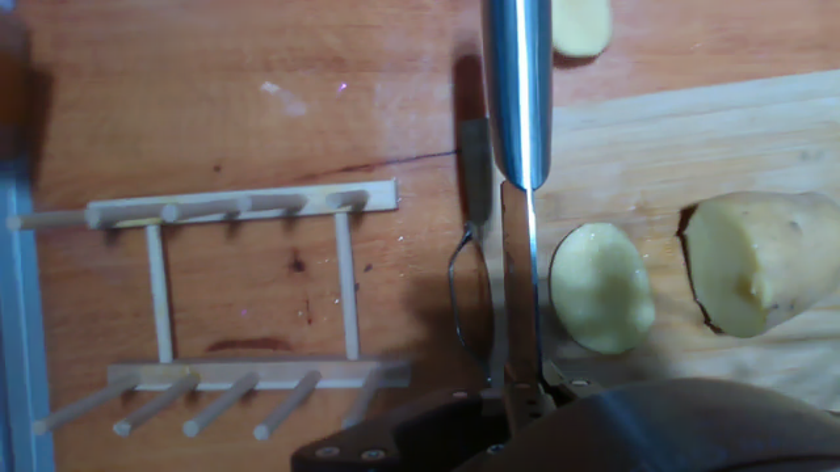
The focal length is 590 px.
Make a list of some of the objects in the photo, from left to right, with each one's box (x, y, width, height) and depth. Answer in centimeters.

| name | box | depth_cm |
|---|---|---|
| wooden cutting board | [483, 71, 357, 338] | 38.1 |
| peeled potato | [550, 223, 105, 131] | 38.8 |
| peeled potato | [551, 0, 61, 58] | 37.1 |
| peeled potato | [684, 191, 156, 146] | 31.6 |

